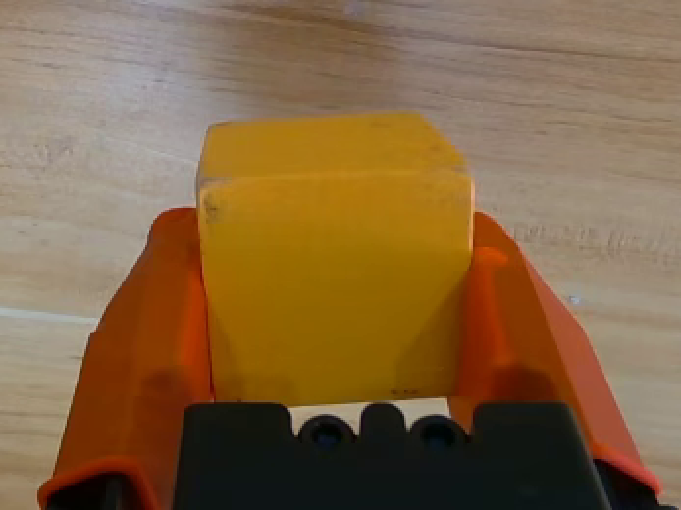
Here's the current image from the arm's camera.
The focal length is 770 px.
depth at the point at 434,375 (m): 0.13
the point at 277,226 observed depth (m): 0.11
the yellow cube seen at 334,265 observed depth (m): 0.12
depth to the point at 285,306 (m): 0.12
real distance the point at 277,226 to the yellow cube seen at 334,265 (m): 0.01
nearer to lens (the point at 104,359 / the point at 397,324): point at 104,359
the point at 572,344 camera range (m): 0.11
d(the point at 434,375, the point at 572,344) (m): 0.03
